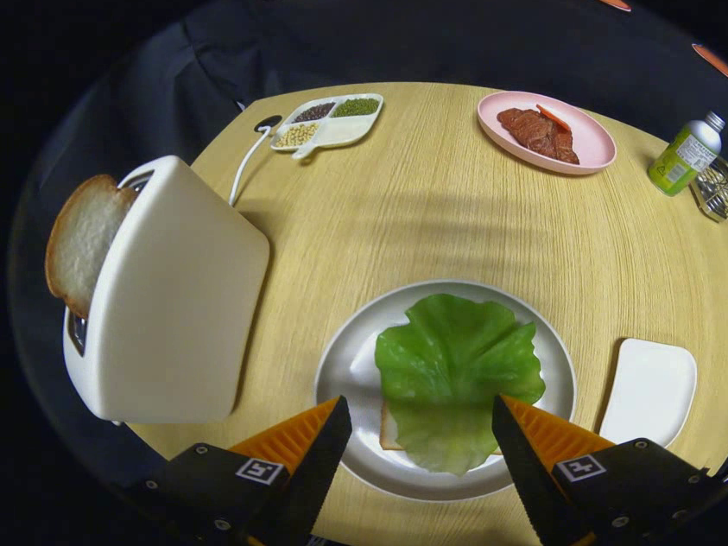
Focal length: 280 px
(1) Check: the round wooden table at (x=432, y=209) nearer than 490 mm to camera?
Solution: yes
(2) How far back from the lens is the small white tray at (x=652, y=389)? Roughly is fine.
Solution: 143 mm
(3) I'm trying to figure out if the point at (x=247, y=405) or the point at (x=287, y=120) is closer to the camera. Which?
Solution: the point at (x=247, y=405)
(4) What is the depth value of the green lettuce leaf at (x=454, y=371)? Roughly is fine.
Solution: 187 mm
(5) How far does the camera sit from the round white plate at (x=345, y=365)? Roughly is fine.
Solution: 226 mm
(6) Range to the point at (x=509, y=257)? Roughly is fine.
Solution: 248 mm
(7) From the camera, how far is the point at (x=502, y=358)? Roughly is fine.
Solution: 181 mm
